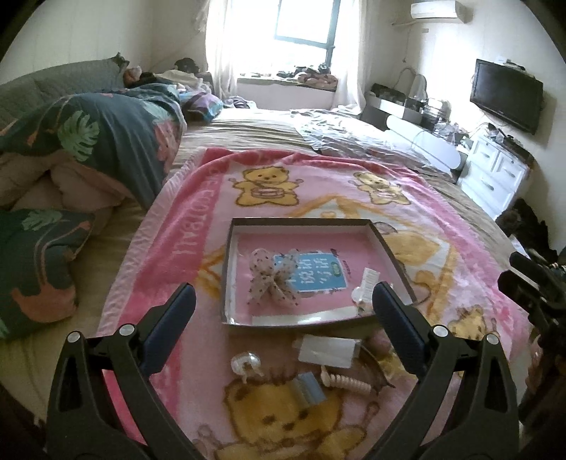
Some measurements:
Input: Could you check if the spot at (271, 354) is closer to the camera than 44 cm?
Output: Yes
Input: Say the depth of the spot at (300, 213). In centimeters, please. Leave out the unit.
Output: 51.5
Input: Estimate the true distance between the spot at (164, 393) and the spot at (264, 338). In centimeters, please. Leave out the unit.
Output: 16.5
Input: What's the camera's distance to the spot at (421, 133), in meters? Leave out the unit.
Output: 1.672
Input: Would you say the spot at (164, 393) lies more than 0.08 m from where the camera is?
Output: Yes
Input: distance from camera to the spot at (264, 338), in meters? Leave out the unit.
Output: 0.273
